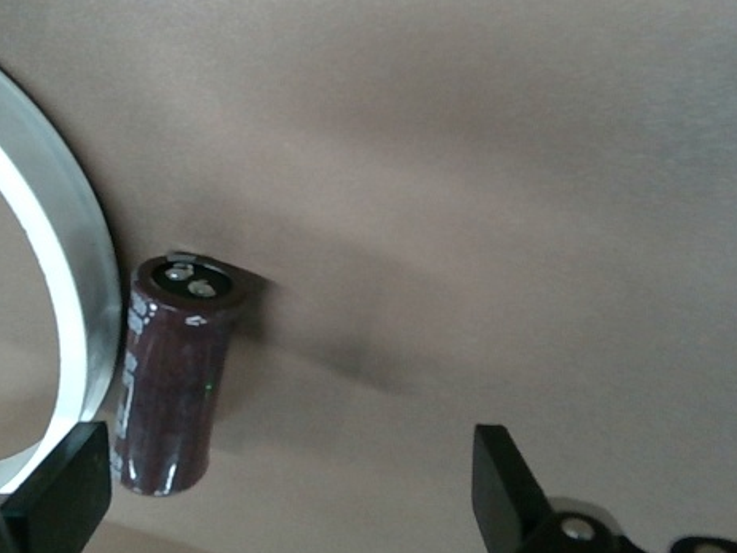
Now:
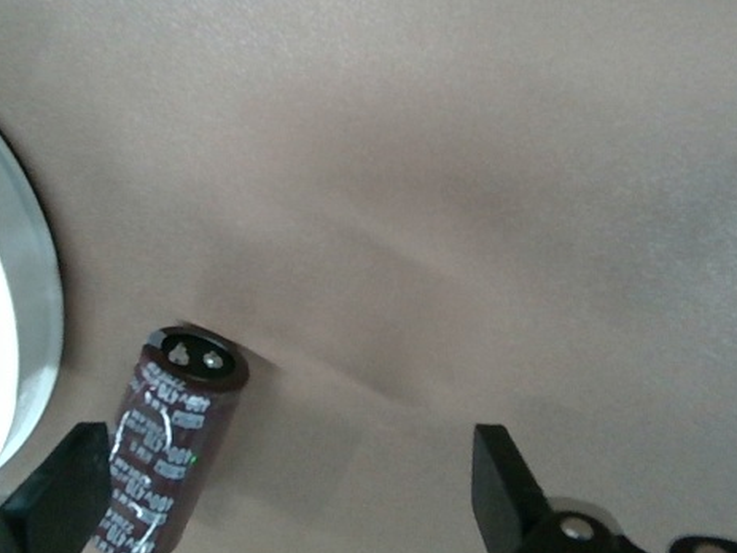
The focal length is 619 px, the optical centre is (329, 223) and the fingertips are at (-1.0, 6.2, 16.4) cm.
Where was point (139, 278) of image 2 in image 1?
[186, 219]
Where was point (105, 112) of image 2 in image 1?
[128, 48]
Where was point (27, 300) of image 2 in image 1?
[81, 258]
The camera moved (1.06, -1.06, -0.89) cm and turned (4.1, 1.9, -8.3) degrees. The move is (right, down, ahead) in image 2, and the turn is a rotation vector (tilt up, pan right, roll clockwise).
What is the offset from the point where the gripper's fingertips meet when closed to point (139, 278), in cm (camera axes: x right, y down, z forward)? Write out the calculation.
In image 1: (186, 219)
Lens distortion: small
Corrected for the turn = (186, 219) rotated by (-4.1, -1.9, 8.3) degrees = (163, 241)
Shift in y = 241 - 278 = -37 px
Pixels from centre = 241 - 223 = 18 px
Depth = (focal length · move down - pixels from centre · move ahead) / shift = (619 · (-1.06) - 18 · (-0.89)) / (-37) = (-656.14 - (-16.02)) / (-37) = -640.12 / (-37) = 17.3 cm
Right of the camera = (x - centre x) · depth / focal length = (139 - 329) · 17.3 / 619 = -5.3 cm
Down from the camera = (y - centre y) · depth / focal length = (278 - 223) · 17.3 / 619 = 1.5 cm
Offset = (right, down, depth) - fingertips = (-5.3, 1.5, 17.3) - (-1.0, 6.2, 16.4) = (-4.3, -4.7, 0.9) cm
Would closing now pinch that exact spot? no
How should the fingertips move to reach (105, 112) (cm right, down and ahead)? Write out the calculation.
In image 1: (128, 48)
Lens distortion: small
Corrected for the turn = (128, 48) rotated by (-4.1, -1.9, 8.3) degrees = (133, 65)
Shift in y = 65 - 112 = -47 px
Pixels from centre = 65 - 223 = -158 px
Depth = (focal length · move down - pixels from centre · move ahead) / shift = (619 · (-1.06) - (-158) · (-0.89)) / (-47) = (-656.14 - 140.62) / (-47) = -796.76 / (-47) = 17.0 cm
Right of the camera = (x - centre x) · depth / focal length = (105 - 329) · 17.0 / 619 = -6.2 cm
Down from the camera = (y - centre y) · depth / focal length = (112 - 223) · 17.0 / 619 = -3.0 cm
Offset = (right, down, depth) - fingertips = (-6.2, -3.0, 17.0) - (-1.0, 6.2, 16.4) = (-5.2, -9.2, 0.6) cm
Would closing now pinch that exact spot? no
